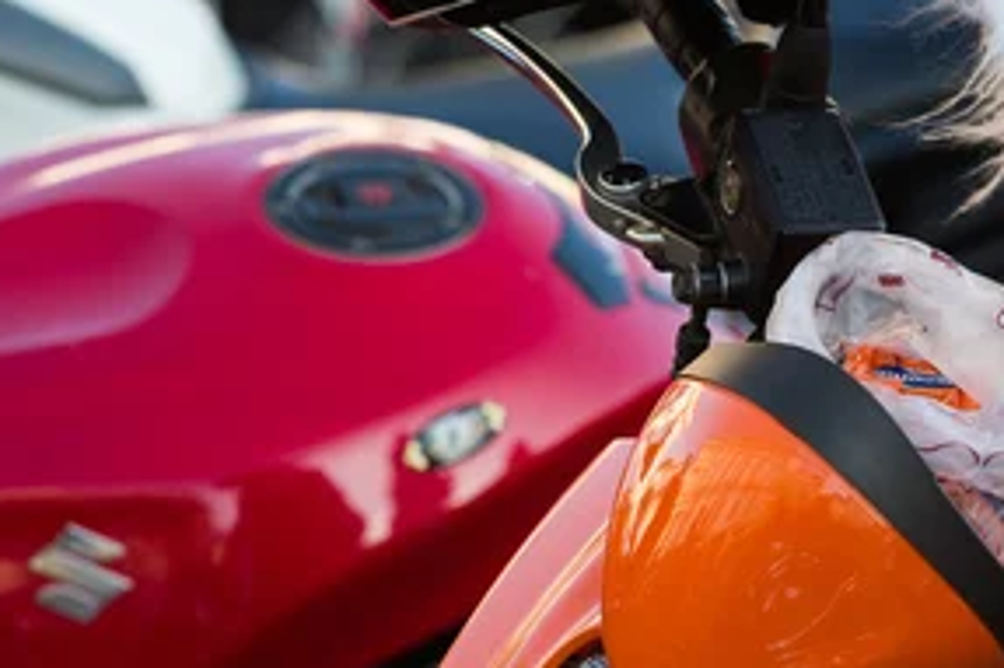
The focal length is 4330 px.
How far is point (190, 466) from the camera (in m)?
1.854
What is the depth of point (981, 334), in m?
1.529
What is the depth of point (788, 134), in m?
1.608
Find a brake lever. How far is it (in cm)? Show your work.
Location: (613, 169)
Endpoints: (498, 29), (697, 267)
Size in the image = √((697 − 498)² + (267 − 29)²) = 310 px
Real size ≈ 11.8 cm
Distance = focal length × real size ÷ size in the image = 4330 × 11.8 ÷ 310 = 164.8 cm
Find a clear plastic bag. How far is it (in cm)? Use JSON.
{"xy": [967, 393], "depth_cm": 151.7}
